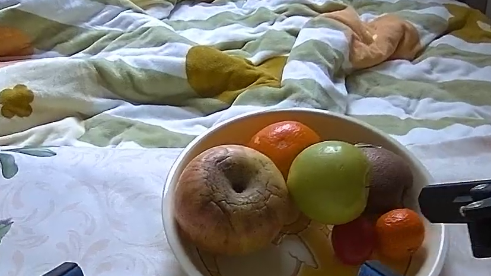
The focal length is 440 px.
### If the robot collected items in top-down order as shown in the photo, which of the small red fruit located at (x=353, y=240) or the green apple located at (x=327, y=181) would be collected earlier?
the green apple

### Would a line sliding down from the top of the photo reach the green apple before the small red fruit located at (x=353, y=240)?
yes

